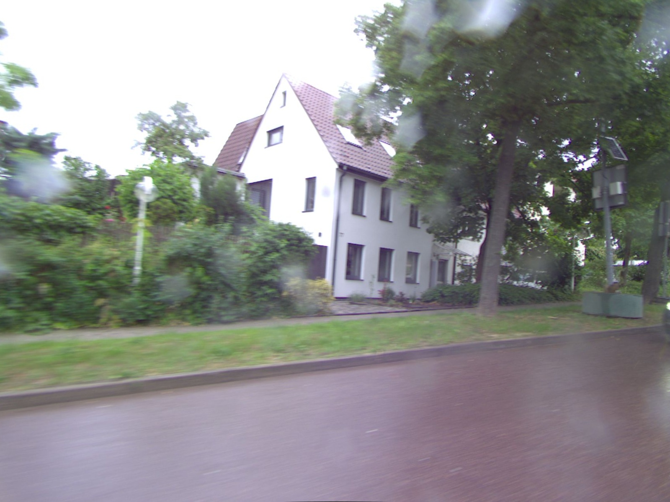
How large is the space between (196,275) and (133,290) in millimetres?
1298

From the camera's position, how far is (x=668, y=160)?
12034mm

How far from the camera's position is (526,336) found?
7.04 metres

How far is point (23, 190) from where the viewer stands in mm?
11644

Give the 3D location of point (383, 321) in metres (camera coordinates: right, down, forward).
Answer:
(0.85, 1.17, 7.14)

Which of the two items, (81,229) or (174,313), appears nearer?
(174,313)

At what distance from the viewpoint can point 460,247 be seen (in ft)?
70.6

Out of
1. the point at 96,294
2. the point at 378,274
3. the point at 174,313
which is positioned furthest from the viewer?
the point at 378,274

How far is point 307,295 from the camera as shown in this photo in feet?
37.2

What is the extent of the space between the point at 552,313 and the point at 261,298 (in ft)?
22.1

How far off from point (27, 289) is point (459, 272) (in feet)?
51.0

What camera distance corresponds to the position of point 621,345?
6.96 m

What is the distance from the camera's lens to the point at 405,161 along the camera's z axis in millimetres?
8514

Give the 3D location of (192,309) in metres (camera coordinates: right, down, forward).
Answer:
(-3.24, 1.29, 9.42)

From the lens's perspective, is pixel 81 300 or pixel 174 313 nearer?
pixel 81 300

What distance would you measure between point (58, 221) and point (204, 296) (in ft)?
13.6

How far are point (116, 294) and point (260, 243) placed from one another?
347 centimetres

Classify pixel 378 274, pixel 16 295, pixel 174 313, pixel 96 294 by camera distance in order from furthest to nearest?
pixel 378 274 > pixel 174 313 > pixel 96 294 > pixel 16 295

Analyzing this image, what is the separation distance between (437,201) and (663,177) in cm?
926

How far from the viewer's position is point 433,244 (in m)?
20.8

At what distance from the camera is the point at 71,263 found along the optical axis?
327 inches

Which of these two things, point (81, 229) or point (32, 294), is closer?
point (32, 294)

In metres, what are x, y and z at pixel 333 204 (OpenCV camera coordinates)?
(-0.07, -1.74, 15.95)
